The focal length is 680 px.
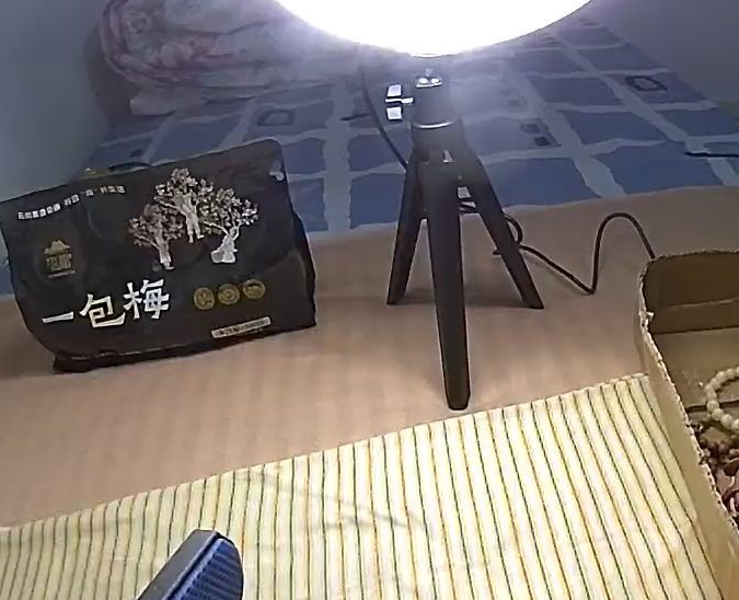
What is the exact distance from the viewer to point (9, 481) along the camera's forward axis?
0.425 m

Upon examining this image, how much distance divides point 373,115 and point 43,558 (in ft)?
2.427

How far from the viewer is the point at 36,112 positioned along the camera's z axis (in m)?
0.913

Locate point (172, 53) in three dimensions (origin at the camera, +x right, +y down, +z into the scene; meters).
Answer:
(-0.353, -0.421, 1.077)

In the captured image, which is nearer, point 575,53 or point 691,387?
point 691,387

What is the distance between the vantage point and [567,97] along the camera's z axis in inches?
36.98

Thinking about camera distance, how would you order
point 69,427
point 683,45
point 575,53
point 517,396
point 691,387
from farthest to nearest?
1. point 683,45
2. point 575,53
3. point 69,427
4. point 517,396
5. point 691,387

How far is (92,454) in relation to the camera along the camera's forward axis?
1.440ft

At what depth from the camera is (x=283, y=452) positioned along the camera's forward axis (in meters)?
0.416

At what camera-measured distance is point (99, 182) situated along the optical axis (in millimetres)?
460

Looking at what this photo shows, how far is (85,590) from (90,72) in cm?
100.3

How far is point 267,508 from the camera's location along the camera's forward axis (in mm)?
376

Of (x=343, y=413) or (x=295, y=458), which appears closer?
(x=295, y=458)

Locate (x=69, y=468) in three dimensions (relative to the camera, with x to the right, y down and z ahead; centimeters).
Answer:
(-21.5, 11.1, 43.1)

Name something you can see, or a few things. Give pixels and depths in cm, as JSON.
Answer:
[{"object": "black tripod", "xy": [450, 274], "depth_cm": 41.9}, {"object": "box", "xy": [718, 537], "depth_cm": 26.4}, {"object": "black printed bag", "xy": [160, 263], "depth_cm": 48.9}]

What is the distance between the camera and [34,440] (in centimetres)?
45.9

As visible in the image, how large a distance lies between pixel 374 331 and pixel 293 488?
0.158 meters

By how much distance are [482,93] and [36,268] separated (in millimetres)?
725
